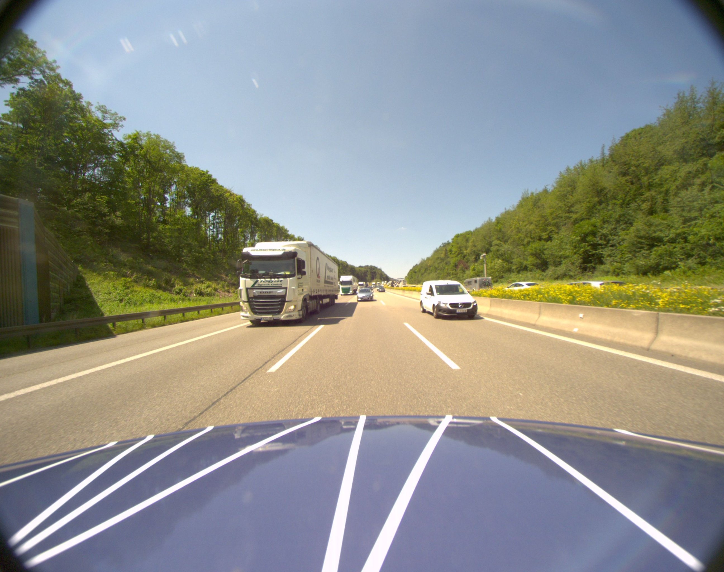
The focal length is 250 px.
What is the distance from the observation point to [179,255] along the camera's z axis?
45.2m

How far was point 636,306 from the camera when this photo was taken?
6482mm

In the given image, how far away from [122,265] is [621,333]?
139 feet

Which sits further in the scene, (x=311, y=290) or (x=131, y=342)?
(x=311, y=290)

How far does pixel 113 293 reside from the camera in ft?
69.1

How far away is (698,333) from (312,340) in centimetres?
862

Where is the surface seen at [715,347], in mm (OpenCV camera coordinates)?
(6036, 1008, 4363)

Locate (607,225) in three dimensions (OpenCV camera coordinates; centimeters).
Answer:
(3532, -922, 3687)

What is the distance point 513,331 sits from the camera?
8745mm

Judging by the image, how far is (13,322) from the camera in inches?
325

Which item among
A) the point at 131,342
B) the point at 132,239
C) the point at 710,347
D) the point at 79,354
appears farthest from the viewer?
the point at 132,239

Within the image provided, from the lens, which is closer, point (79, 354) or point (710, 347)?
point (710, 347)

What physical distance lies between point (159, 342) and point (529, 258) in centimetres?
6607

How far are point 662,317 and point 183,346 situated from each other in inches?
480

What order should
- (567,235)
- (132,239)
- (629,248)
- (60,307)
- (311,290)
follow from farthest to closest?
(567,235), (132,239), (629,248), (60,307), (311,290)

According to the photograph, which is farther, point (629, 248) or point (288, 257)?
point (629, 248)

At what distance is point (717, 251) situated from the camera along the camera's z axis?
940 inches

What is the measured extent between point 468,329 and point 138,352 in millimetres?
10559

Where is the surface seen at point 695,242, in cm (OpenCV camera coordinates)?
(3181, -441, 2432)

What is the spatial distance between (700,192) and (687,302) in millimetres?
42885

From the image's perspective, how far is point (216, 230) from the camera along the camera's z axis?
7294 cm

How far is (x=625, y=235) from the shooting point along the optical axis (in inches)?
1255

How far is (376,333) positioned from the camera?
909 cm
